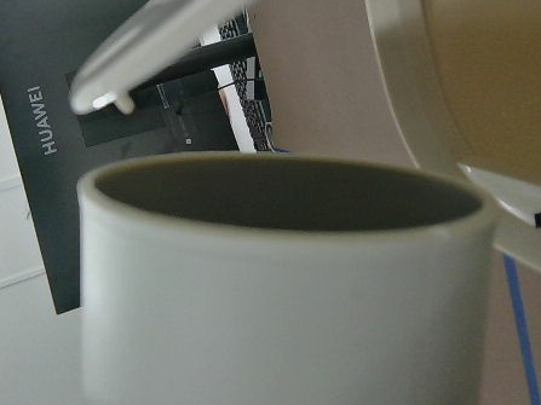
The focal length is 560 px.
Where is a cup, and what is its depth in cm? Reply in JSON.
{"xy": [254, 282], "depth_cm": 9.5}
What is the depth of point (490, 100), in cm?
18.5
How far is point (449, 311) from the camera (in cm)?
10.8
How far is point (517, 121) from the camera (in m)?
0.18
